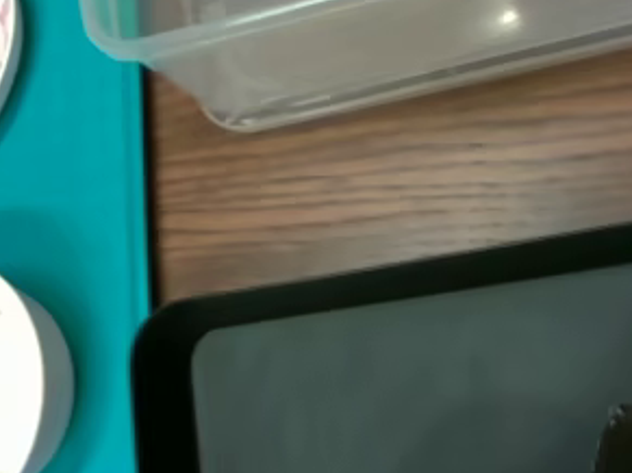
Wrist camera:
For this photo, is the surface at (255, 174) or the surface at (613, 439) closer to the camera? The surface at (613, 439).
dist the surface at (255, 174) to the surface at (600, 313)? A rough figure will do. 158 mm.
How far apart, point to point, are the surface at (546, 445) and the surface at (183, 107)? A rough figure will do. 221 mm.
